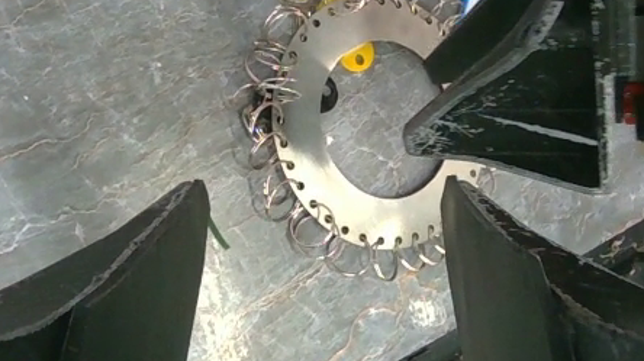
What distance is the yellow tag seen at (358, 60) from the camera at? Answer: Roughly 34.0 cm.
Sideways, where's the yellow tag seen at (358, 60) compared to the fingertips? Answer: Right by 1.7 cm.
